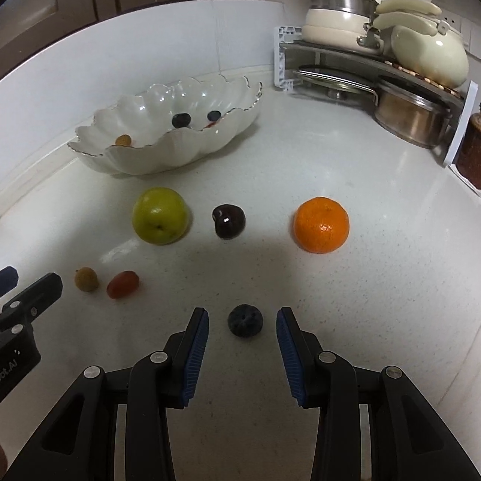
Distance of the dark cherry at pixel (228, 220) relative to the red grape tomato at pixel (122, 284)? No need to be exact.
Approximately 99 millimetres.
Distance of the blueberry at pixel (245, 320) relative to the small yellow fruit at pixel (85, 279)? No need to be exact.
Approximately 137 millimetres.
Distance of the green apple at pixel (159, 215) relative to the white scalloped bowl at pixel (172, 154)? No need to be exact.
Approximately 82 millimetres.
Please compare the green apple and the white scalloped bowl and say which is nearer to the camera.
The green apple.
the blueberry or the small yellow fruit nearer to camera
The blueberry.
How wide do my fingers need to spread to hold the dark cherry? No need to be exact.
Approximately 26 millimetres.
